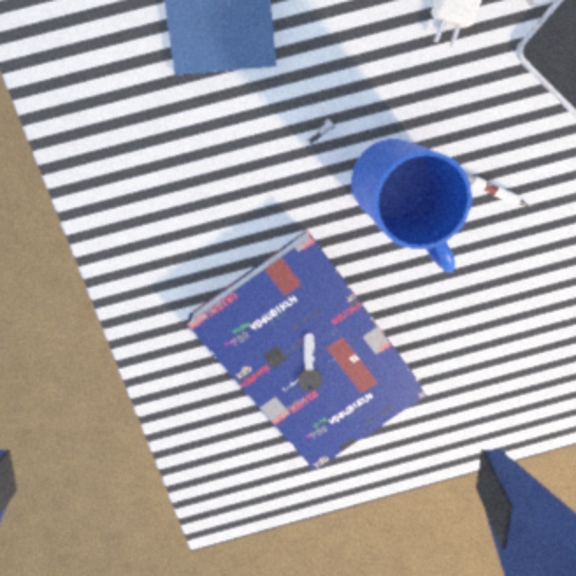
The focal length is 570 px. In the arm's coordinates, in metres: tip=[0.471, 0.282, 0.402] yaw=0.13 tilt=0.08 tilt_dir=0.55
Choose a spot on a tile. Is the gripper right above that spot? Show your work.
Tile: pixel (218, 13)
Going straight down, the gripper lands at: (250, 191)
Gap right in the image ≈ -0.021 m
Gap up in the image ≈ 0.133 m
Image right, in the arm's axes = (cos(yaw), sin(yaw)) = (cos(0.13), sin(0.13)) = (0.992, 0.130)
Image up, in the arm's axes = (-sin(yaw), cos(yaw)) = (-0.130, 0.992)
Move = gap right * image right + gap up * image up = -0.021 * (0.992, 0.130) + 0.133 * (-0.130, 0.992) = (-0.038, 0.129) m
Target = tip + move = (0.471, 0.282) + (-0.038, 0.129) = (0.433, 0.411) m
Length of the move = sqrt((-0.038)^2 + 0.129^2) = 0.134 m
Lined up (within 0.02 m)? 0.134 >= 0.02, so no
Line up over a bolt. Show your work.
Bolt: pixel (322, 130)
Going straight down, the gripper lands at: (250, 191)
Gap right in the image ≈ 0.057 m
Gap up in the image ≈ 0.049 m
Image right, in the arm's axes = (cos(yaw), sin(yaw)) = (cos(0.13), sin(0.13)) = (0.992, 0.130)
Image up, in the arm's axes = (-sin(yaw), cos(yaw)) = (-0.130, 0.992)
Move = gap right * image right + gap up * image up = 0.057 * (0.992, 0.130) + 0.049 * (-0.130, 0.992) = (0.050, 0.056) m
Target = tip + move = (0.471, 0.282) + (0.050, 0.056) = (0.521, 0.338) m
Length of the move = sqrt(0.050^2 + 0.056^2) = 0.075 m
Lined up before the move (within 0.02 m)? 0.075 >= 0.02, so no
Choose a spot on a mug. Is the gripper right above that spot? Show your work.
Mug: pixel (413, 195)
Going straight down, the gripper lands at: (250, 191)
Gap right in the image ≈ 0.134 m
Gap up in the image ≈ -0.003 m
Image right, in the arm's axes = (cos(yaw), sin(yaw)) = (cos(0.13), sin(0.13)) = (0.992, 0.130)
Image up, in the arm's axes = (-sin(yaw), cos(yaw)) = (-0.130, 0.992)
Move = gap right * image right + gap up * image up = 0.134 * (0.992, 0.130) + (-0.003) * (-0.130, 0.992) = (0.133, 0.014) m
Target = tip + move = (0.471, 0.282) + (0.133, 0.014) = (0.604, 0.296) m
Length of the move = sqrt(0.133^2 + 0.014^2) = 0.134 m
Lined up (within 0.02 m)? 0.134 >= 0.02, so no
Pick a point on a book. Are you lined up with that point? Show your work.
Book: pixel (274, 352)
Going straight down, the gripper lands at: (250, 191)
Gap right in the image ≈ 0.017 m
Gap up in the image ≈ -0.130 m
Image right, in the arm's axes = (cos(yaw), sin(yaw)) = (cos(0.13), sin(0.13)) = (0.992, 0.130)
Image up, in the arm's axes = (-sin(yaw), cos(yaw)) = (-0.130, 0.992)
Move = gap right * image right + gap up * image up = 0.017 * (0.992, 0.130) + (-0.130) * (-0.130, 0.992) = (0.034, -0.127) m
Target = tip + move = (0.471, 0.282) + (0.034, -0.127) = (0.505, 0.155) m
Length of the move = sqrt(0.034^2 + (-0.127)^2) = 0.131 m
Lined up (within 0.02 m)? 0.131 >= 0.02, so no
